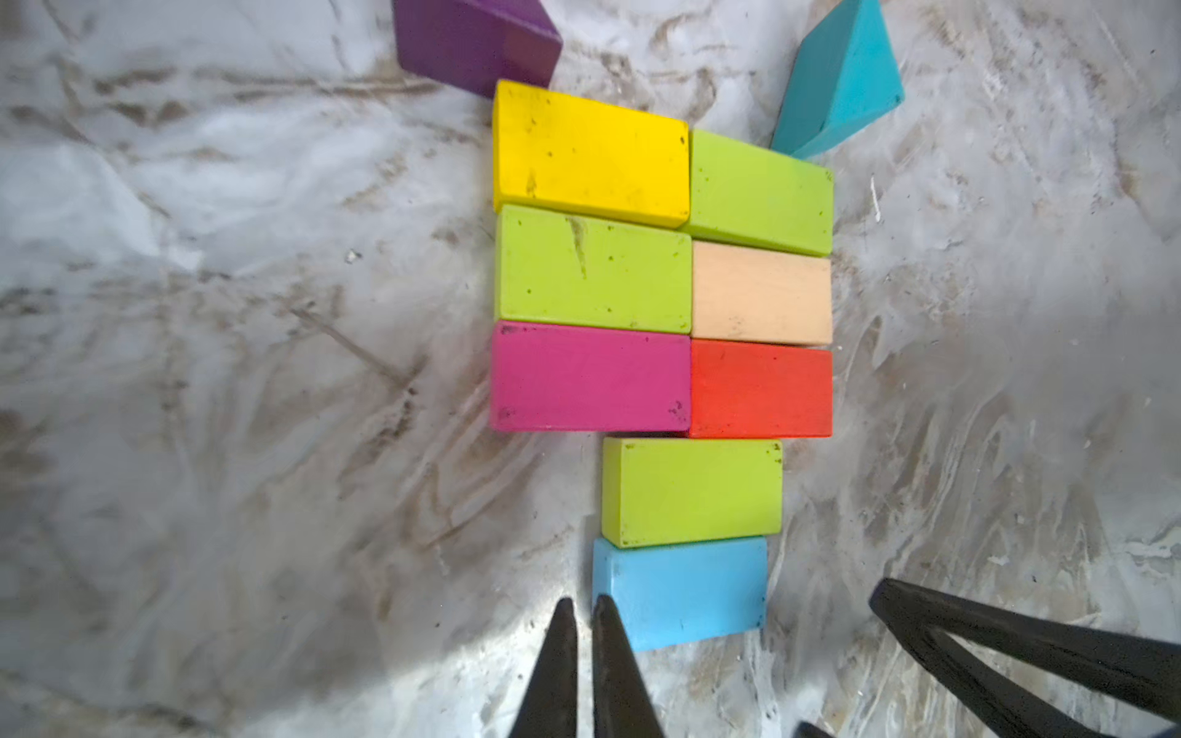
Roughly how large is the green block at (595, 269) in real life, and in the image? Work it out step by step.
Real span ≈ 6.0 cm
Edges: (496, 261), (691, 277)
Apparent span = √((691 − 496)² + (277 − 261)²) = 196 px
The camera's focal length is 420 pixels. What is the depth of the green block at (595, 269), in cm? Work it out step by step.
Depth = focal length × real span / apparent span = 420 × 6.0 / 196 = 12.9 cm
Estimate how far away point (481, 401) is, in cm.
12.3
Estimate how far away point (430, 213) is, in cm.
12.0
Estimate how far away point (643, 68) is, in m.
0.143
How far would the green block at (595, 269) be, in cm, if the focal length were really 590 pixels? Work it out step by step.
Depth = focal length × real span / apparent span = 590 × 6.0 / 196 = 18.1 cm
